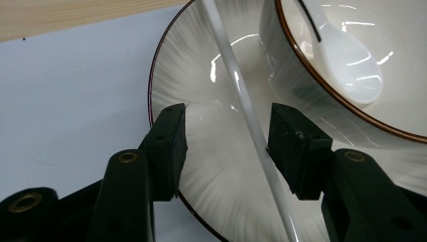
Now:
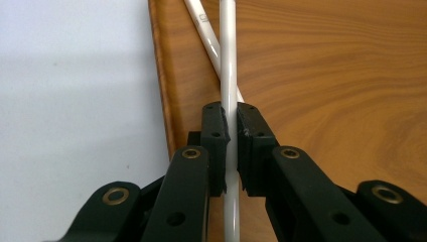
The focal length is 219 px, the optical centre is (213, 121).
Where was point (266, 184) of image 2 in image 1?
on the gripper
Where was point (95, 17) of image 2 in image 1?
out of view
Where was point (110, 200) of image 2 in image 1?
on the gripper
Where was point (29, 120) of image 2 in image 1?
out of view
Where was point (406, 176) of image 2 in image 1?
out of view
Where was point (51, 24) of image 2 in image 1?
out of view
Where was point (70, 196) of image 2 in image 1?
out of view
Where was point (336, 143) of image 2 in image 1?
out of view
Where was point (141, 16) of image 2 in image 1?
out of view
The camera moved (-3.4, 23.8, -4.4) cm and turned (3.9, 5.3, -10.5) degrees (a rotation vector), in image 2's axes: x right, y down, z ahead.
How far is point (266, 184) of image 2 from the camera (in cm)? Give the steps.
Match in image 1: it moves with the camera, so can't triangulate
Depth by eye ≈ 7.8 cm
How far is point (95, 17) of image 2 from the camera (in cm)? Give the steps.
Match in image 1: out of view, so can't triangulate
Depth by eye ≈ 11.3 cm
